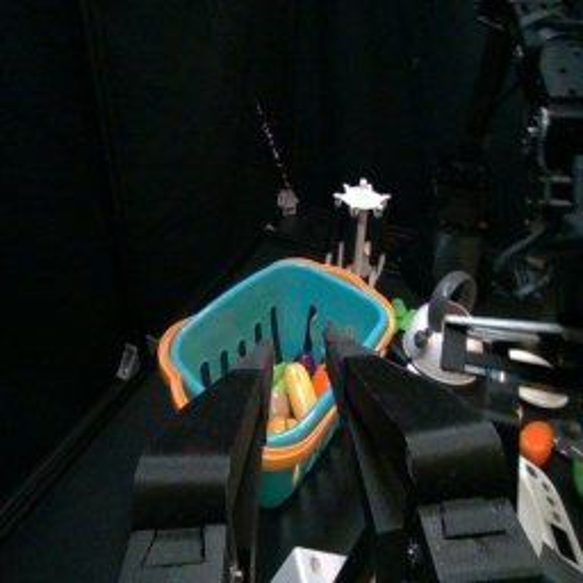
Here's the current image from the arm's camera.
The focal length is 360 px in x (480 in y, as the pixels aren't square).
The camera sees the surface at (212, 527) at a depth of 6.9 centimetres.
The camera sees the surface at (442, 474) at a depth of 7.1 centimetres.
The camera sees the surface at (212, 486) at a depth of 6.9 centimetres.
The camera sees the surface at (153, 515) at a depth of 6.9 centimetres.
